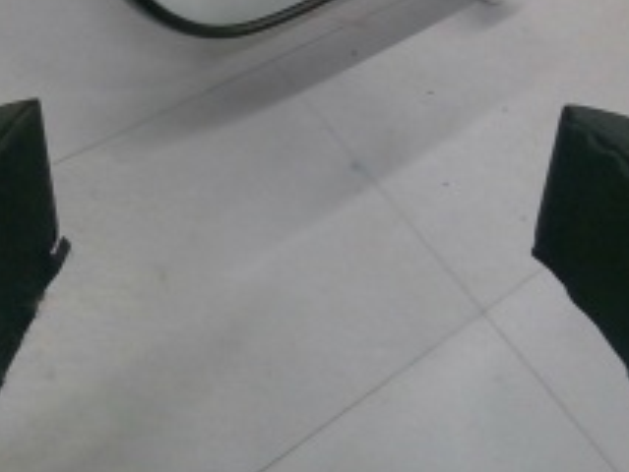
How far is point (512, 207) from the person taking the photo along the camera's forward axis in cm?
17.6

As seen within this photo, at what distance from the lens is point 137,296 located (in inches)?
5.92

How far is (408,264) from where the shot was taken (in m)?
0.165

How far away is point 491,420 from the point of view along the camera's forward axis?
15.0 centimetres

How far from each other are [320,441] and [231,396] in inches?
0.84

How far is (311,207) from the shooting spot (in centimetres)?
16.8

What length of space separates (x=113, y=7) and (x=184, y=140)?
5.5 cm

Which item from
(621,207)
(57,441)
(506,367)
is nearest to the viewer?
(621,207)

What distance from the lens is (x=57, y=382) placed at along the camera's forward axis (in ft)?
0.456

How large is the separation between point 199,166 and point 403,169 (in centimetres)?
5.5

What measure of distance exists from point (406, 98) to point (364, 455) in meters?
0.100

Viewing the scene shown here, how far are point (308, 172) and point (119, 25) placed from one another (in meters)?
0.076

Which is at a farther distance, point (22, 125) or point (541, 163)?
point (541, 163)

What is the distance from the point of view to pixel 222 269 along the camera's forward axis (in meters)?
0.157

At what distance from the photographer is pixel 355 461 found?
141 mm

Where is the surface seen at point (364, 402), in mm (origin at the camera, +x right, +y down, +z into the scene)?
(11, 37, 147)

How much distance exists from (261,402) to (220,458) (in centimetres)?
1.5

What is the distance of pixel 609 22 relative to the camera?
0.213 meters

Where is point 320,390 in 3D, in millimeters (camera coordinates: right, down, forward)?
(1, 35, 147)

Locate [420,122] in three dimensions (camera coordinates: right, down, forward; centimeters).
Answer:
(3.0, -3.3, 18.5)

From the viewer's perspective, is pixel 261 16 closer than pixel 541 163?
Yes

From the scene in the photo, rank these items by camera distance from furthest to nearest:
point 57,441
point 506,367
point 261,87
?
point 261,87 > point 506,367 > point 57,441

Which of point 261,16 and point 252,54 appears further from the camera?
point 252,54
